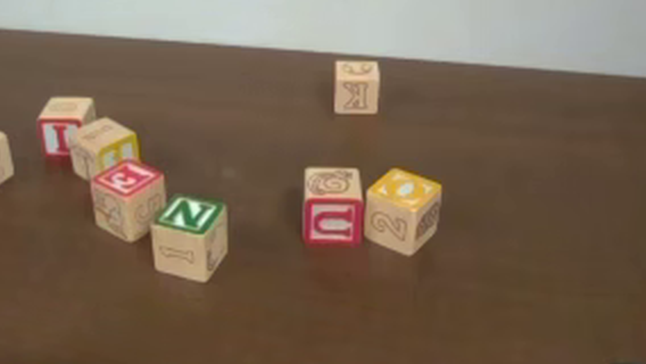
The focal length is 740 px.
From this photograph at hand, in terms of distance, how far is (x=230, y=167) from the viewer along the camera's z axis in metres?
0.470

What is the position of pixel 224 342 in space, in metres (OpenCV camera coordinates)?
(-0.046, 0.073, 0.342)

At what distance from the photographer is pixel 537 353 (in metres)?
0.349

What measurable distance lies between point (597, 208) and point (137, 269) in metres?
0.266

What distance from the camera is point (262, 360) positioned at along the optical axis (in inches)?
13.16

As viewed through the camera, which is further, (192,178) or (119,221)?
(192,178)

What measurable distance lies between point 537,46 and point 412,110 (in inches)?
5.24

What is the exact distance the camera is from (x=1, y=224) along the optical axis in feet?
1.339

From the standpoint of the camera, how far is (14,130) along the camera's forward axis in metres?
0.498

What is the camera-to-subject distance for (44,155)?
471mm

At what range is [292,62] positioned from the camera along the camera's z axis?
613 millimetres

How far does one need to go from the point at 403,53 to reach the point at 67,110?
0.950ft

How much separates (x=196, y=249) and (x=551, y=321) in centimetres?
17.2

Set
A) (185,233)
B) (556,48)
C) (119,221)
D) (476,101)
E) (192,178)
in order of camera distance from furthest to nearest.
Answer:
(556,48)
(476,101)
(192,178)
(119,221)
(185,233)

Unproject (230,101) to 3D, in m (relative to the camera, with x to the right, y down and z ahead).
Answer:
(-0.070, -0.061, 0.548)

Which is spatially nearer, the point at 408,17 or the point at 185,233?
the point at 185,233

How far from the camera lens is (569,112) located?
554mm

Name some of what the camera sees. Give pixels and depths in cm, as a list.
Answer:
- yellow-faced cube (403, 212): 39.4 cm
- pale beige block (360, 83): 52.5 cm
- red-topped block (128, 196): 38.8 cm
